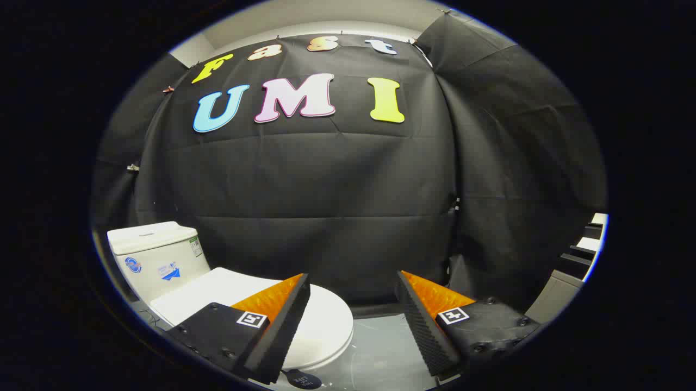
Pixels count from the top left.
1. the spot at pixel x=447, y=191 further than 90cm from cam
nope
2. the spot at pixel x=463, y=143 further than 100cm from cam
nope
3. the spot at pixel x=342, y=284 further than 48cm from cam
yep
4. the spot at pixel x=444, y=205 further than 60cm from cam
yep
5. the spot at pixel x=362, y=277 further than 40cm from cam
yep
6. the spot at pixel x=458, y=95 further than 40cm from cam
yep
